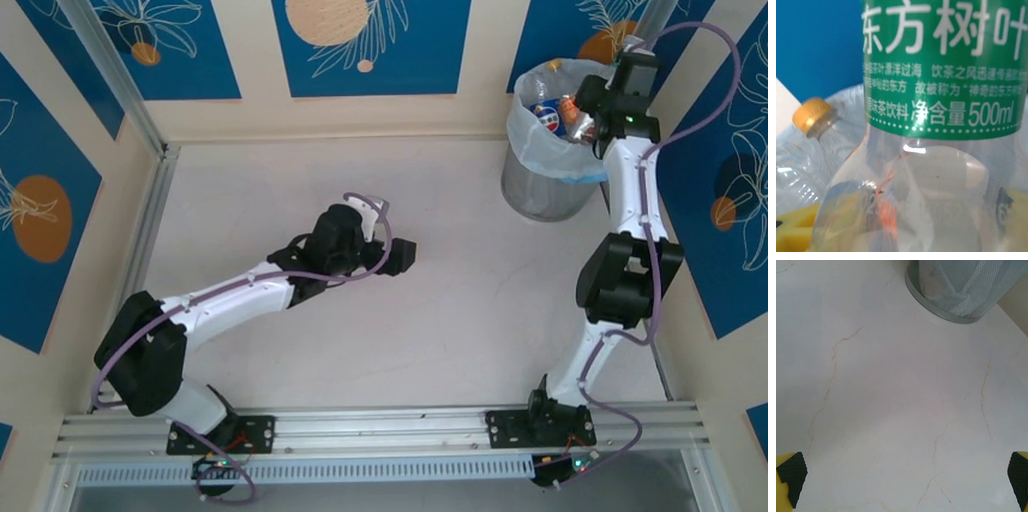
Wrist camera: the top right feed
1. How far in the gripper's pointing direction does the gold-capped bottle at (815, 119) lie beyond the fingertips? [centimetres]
7.2 centimetres
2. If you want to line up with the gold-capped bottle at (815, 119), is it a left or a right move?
left
